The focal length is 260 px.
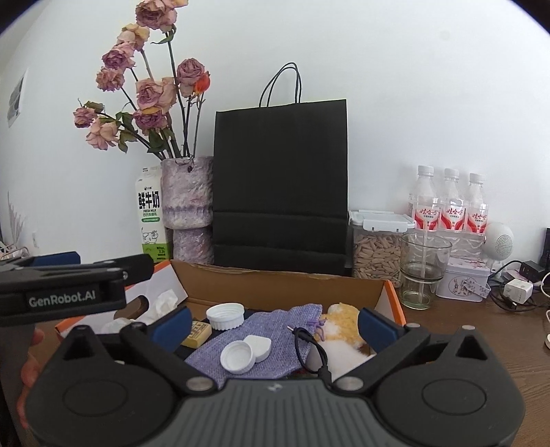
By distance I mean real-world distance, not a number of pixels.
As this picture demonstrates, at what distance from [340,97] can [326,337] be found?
0.471 meters

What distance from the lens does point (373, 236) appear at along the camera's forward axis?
0.413 meters

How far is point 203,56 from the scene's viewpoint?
0.499 meters

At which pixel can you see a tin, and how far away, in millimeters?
(464, 282), 358 millimeters

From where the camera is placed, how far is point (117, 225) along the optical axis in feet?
2.383

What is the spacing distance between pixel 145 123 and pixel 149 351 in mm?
457

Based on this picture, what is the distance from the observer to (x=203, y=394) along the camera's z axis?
0.052 meters

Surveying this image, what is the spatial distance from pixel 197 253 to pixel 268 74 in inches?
17.12

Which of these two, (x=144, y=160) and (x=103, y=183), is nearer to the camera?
(x=144, y=160)

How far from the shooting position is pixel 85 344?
6.6cm

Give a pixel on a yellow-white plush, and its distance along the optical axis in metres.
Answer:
[343, 330], 0.242 metres

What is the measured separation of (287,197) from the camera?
439 mm

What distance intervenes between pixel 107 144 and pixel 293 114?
14.92 inches

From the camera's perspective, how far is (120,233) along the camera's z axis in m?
0.731

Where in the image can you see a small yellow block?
(197,334)

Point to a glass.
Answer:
[424,268]

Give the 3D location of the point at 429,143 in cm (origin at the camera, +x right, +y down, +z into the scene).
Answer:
(32.1, -22.0, 43.1)

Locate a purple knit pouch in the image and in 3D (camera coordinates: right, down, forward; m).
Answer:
[240, 344], at (-0.032, 0.084, 0.214)

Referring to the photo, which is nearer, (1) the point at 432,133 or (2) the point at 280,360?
(2) the point at 280,360

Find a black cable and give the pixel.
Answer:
[309,347]

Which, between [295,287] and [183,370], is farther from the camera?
[295,287]

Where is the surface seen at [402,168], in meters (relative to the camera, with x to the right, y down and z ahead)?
(0.262, -0.166, 0.465)

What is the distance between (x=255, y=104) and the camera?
50.7 cm
